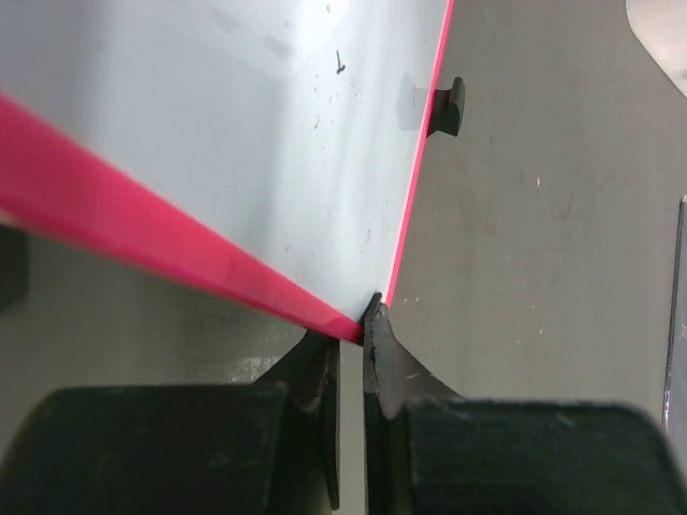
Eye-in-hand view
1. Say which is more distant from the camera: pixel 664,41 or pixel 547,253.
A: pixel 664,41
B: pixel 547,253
A
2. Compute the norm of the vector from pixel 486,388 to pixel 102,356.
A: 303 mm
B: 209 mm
B
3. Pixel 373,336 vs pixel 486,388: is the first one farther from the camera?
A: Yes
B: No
B
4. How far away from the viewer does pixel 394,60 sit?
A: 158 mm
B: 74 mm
A
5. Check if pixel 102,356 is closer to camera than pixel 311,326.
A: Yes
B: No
B
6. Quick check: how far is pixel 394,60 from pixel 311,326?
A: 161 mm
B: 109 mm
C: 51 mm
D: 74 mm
B
